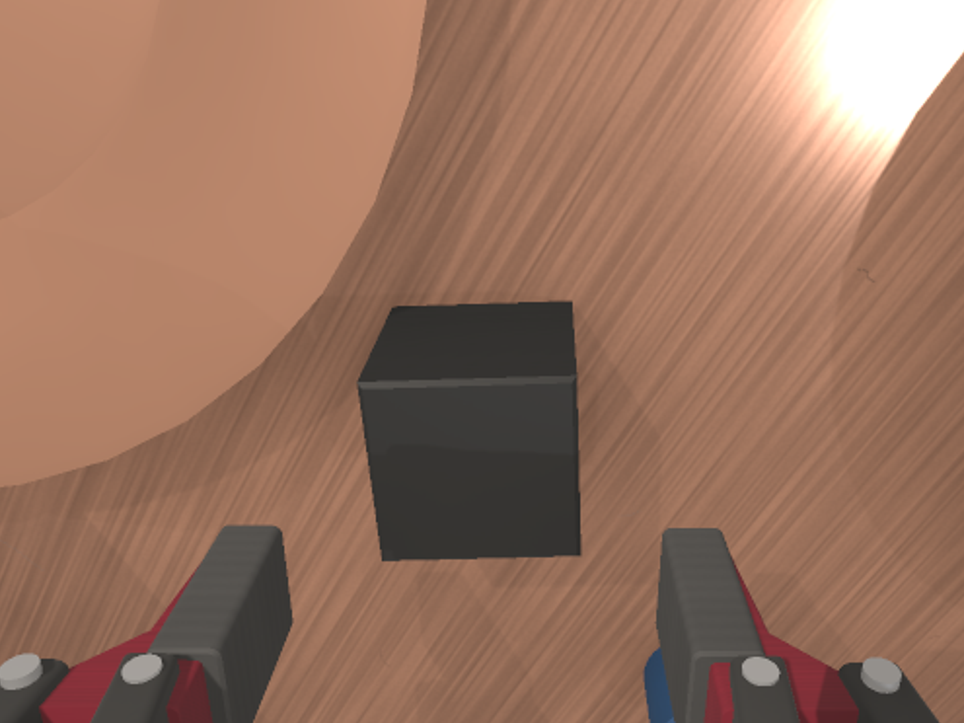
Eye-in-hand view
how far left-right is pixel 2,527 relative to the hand 11.3 cm to the left
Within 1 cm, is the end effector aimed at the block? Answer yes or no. no
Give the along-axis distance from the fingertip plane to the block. 1.1 cm
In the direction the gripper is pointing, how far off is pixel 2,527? 5.0 cm
